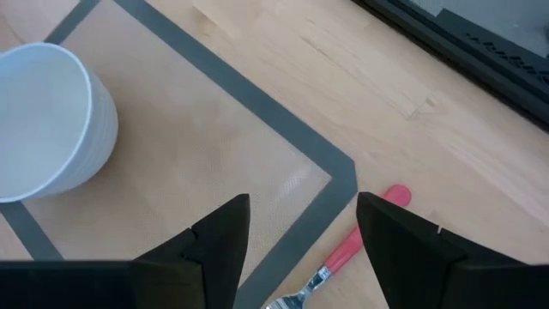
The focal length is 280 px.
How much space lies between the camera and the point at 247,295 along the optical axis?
248 mm

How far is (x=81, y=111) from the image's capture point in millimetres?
311

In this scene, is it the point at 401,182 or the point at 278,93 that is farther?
the point at 278,93

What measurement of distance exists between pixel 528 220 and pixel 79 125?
17.46 inches

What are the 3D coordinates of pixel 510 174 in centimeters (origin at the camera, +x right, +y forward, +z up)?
(19.7, 23.1, -1.6)

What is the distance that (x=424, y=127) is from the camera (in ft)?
0.825

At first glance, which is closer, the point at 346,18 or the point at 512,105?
the point at 512,105

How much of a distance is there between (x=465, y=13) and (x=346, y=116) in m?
0.153

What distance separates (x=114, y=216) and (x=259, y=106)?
0.190 meters

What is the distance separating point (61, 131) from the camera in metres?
0.312

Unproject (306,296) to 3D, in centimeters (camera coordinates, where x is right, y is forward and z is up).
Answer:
(2.6, 23.1, -11.7)

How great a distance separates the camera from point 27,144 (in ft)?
0.989

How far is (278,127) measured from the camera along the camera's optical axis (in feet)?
0.909

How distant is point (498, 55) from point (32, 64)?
0.441 metres

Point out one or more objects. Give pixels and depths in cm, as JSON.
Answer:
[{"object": "pink handle", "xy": [356, 249], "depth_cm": 23.5}]

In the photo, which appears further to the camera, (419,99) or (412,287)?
(419,99)

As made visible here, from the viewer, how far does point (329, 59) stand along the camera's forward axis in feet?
0.926

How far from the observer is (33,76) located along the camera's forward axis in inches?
11.19
